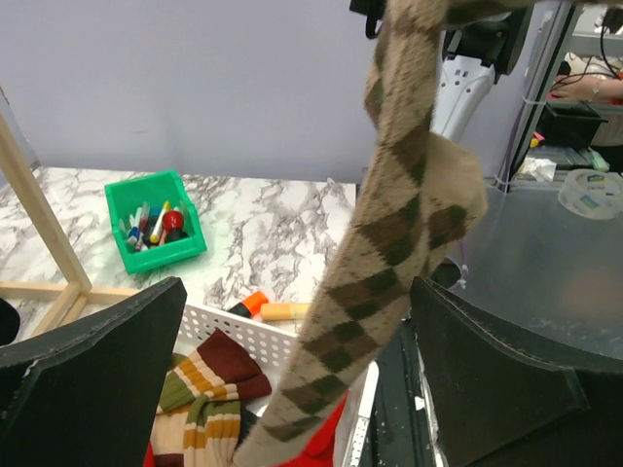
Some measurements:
How far is pixel column 533, row 38 from me, looking through this camera in meters? Answer in a sentence. Answer: The depth of pixel column 533, row 38 is 0.643 m.
What's farther from the viewpoint: pixel column 316, row 344 or pixel column 311, row 256? Answer in a sentence. Answer: Comparing how far pixel column 316, row 344 and pixel column 311, row 256 are from the camera, the farther is pixel column 311, row 256.
From this vantage point, how far off is pixel column 278, row 267 in meters? Answer in a sentence. Answer: Pixel column 278, row 267 has a depth from the camera of 0.614 m.
Report the depth value at pixel column 92, row 305. (in meters) Answer in a sentence. Answer: Along the camera's viewing axis, pixel column 92, row 305 is 0.543 m out.
Work out how far pixel column 132, row 145 is from the camera's viewpoint. (in meters) Answer in a sentence. Answer: The distance between the lens and pixel column 132, row 145 is 0.837 m.
